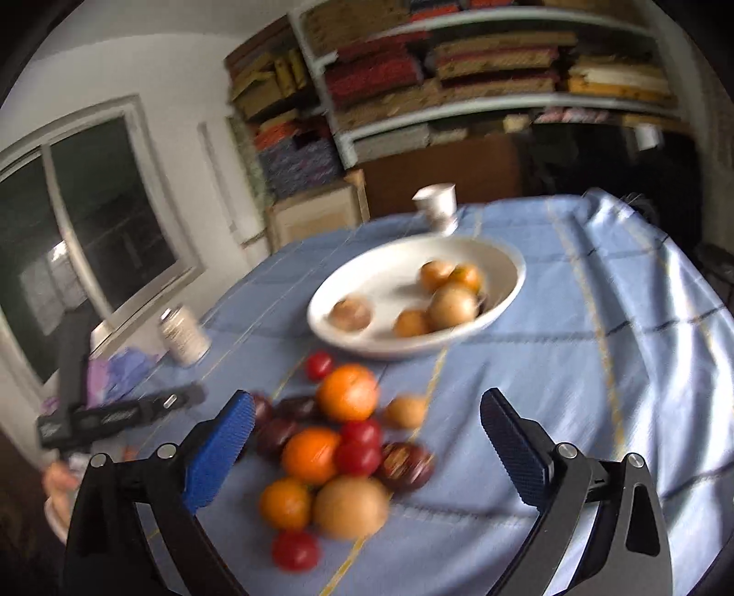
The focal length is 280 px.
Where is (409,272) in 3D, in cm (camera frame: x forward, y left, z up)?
(41.5, -6.0, 6.0)

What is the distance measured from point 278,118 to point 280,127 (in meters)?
0.091

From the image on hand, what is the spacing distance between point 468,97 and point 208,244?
1525 mm

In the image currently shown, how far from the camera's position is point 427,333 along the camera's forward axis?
10.00 inches

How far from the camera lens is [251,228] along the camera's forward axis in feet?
5.242

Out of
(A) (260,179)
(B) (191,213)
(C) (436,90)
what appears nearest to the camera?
(C) (436,90)

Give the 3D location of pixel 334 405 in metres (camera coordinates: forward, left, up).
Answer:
(0.203, 0.026, -0.069)

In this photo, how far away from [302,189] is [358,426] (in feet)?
5.565

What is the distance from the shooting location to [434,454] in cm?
18.0

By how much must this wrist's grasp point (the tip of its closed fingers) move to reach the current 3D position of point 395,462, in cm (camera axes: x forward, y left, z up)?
(3.4, -1.6, -6.0)

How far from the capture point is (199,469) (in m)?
0.063

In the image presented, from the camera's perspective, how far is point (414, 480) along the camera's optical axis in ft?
0.503

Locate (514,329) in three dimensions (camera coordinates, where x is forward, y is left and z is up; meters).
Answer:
(0.254, -0.144, -0.017)

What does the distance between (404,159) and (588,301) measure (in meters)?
1.229

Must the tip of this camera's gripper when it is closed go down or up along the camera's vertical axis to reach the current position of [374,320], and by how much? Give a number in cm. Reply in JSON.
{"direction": "up", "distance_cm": 2.7}

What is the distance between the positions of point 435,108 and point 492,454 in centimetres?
136.8

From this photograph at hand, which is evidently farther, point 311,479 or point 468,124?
point 468,124

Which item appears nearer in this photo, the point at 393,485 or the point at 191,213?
the point at 393,485

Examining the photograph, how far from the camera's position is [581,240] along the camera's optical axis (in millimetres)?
341

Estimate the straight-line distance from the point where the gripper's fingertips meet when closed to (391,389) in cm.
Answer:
12.1

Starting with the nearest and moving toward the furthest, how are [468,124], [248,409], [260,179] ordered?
1. [248,409]
2. [468,124]
3. [260,179]

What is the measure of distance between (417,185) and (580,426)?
1325mm

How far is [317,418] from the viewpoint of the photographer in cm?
22.1

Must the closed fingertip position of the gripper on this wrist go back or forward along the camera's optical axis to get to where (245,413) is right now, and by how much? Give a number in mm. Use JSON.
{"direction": "back", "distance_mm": 29}

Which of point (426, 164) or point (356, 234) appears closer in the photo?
point (356, 234)

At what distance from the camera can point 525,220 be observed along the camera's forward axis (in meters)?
0.471

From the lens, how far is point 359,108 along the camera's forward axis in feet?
3.710
